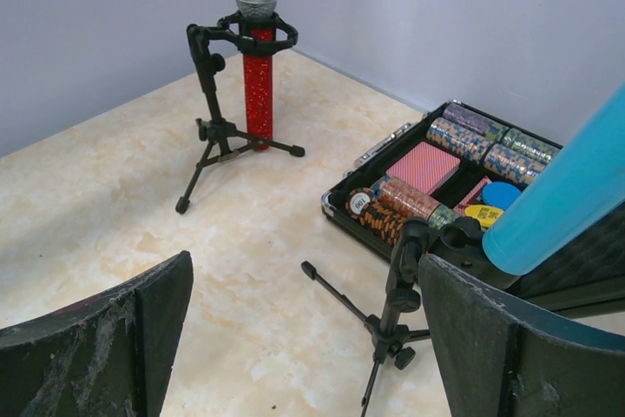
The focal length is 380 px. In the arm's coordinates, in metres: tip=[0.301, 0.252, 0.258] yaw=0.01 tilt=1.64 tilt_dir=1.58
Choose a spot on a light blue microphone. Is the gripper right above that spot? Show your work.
Light blue microphone: pixel (607, 165)
Where the gripper would land: below the picture
Offset right in the picture ≈ 0.119 m
Offset up in the picture ≈ 0.025 m
Picture right, in the arm's axes = (cos(yaw), sin(yaw)) = (cos(0.01), sin(0.01)) = (1.000, 0.010)
Picture up, in the arm's axes = (-sin(yaw), cos(yaw)) = (-0.010, 1.000)
Move = offset right × picture right + offset up × picture up = 0.119 × (1.000, 0.010) + 0.025 × (-0.010, 1.000) = (0.119, 0.026) m
Goal = tip + move = (0.301, 0.252) + (0.119, 0.026) = (0.420, 0.278) m
Length of the move = √(0.119² + 0.026²) = 0.122 m
Lined up (within 0.02 m)? 0.122 ≥ 0.02, so no
